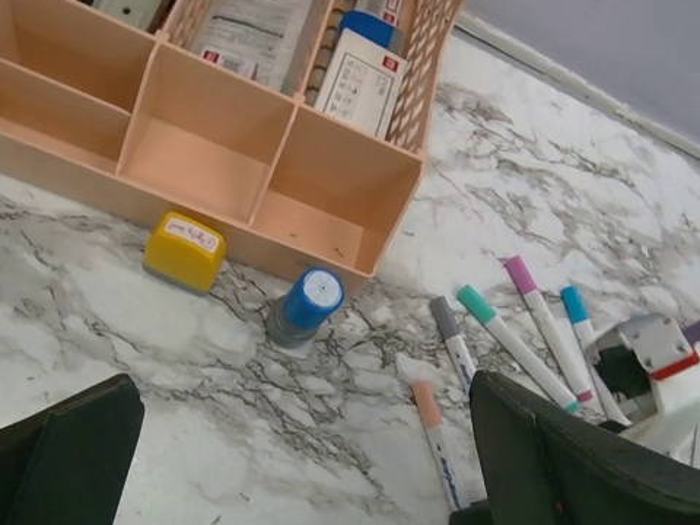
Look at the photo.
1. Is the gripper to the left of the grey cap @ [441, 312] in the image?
Yes
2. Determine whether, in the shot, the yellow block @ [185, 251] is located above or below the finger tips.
Above
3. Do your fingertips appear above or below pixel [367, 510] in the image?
Above
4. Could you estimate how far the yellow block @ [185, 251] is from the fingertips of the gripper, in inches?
7.5
